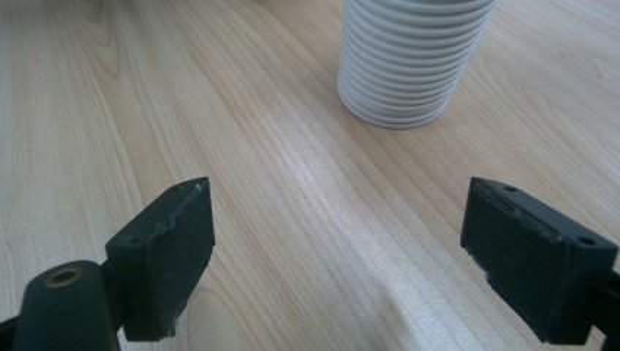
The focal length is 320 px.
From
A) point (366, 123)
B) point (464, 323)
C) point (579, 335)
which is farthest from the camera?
point (366, 123)

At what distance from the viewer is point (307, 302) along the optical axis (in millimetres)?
142

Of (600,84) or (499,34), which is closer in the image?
(600,84)

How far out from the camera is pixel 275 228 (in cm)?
16.1

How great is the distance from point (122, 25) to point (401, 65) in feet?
0.775

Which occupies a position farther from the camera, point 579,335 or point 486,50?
point 486,50

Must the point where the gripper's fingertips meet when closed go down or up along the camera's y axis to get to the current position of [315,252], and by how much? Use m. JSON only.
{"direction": "down", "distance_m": 0.031}

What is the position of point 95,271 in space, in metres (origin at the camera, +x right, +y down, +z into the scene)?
(-0.042, 0.019, 0.062)

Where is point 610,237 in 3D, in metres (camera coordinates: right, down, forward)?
(0.147, 0.031, 0.154)

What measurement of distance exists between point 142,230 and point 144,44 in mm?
231

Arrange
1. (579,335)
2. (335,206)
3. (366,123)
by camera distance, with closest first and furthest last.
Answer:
(579,335)
(335,206)
(366,123)

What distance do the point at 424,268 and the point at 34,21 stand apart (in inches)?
14.03

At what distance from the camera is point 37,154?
0.629 ft

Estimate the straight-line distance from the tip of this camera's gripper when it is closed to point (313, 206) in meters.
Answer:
0.056

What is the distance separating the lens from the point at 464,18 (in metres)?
0.136

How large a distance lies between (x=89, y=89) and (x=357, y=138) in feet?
0.619

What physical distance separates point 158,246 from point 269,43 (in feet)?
0.687

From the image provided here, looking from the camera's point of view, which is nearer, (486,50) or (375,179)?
(375,179)

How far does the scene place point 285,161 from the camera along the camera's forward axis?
183mm

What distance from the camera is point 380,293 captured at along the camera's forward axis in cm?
14.3

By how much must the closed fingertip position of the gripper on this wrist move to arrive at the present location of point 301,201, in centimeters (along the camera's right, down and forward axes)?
(-1.3, 0.7, 5.7)

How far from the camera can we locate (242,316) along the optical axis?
0.459 feet

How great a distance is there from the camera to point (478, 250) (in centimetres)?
8.9

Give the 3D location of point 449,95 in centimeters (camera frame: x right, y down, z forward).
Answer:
(8.3, -4.7, 18.8)

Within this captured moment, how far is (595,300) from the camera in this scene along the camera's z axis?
0.207ft

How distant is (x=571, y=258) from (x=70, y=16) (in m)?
0.362

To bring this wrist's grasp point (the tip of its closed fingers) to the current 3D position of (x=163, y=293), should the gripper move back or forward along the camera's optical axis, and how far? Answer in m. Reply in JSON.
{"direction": "back", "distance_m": 0.044}
